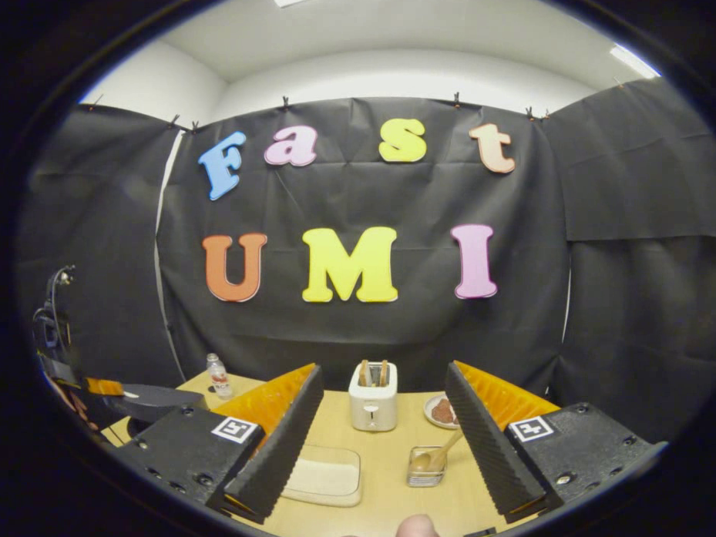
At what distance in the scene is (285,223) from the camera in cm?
91.3

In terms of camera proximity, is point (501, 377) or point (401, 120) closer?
point (501, 377)

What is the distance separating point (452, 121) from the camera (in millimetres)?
880

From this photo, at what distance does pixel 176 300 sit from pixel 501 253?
1.384 meters

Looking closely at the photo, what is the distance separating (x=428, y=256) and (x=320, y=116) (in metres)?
0.856

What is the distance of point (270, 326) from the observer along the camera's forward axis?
2.942 ft

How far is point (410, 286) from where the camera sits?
2.814ft

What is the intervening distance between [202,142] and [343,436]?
4.704 ft

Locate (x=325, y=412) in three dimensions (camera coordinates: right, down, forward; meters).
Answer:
(-0.111, 0.502, 0.638)

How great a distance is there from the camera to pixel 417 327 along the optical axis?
0.840m

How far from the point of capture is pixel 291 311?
0.896 meters

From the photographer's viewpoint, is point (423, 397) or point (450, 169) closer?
point (423, 397)

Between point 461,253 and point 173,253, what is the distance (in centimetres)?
117.9

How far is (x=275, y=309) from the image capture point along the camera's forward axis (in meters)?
0.900

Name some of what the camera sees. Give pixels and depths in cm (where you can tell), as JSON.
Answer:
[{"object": "small dish", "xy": [440, 411], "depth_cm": 57.8}, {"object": "clear rice container", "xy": [326, 474]}]

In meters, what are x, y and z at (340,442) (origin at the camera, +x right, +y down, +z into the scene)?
(-0.060, 0.512, 0.489)

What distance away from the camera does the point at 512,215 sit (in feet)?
2.648
